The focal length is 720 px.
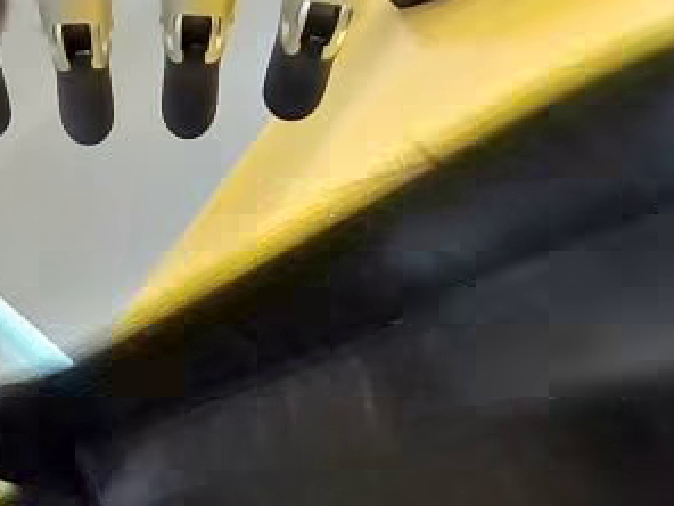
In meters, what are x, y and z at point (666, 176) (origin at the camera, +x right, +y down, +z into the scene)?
(0.063, -0.015, 0.166)

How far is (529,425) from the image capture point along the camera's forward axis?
147 mm

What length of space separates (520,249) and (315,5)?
7.5cm

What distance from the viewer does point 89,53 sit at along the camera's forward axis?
0.142 metres

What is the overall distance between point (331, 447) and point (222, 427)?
31mm

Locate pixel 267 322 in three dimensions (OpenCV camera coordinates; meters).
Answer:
(-0.018, 0.018, 0.188)

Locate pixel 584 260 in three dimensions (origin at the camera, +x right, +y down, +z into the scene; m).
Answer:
(0.049, 0.002, 0.169)

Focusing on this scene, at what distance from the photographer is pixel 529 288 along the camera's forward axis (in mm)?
169

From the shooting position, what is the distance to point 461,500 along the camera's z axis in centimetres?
14.2

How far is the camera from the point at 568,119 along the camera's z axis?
0.172m

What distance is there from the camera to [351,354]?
0.579 feet

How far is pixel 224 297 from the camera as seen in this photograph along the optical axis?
0.195 m

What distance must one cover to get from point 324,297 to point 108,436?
0.220ft

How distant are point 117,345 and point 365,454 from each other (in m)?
0.073

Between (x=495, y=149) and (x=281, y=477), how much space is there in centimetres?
8.8

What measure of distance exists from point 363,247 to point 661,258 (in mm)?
59

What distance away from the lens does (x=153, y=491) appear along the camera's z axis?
169 mm

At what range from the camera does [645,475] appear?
0.136m
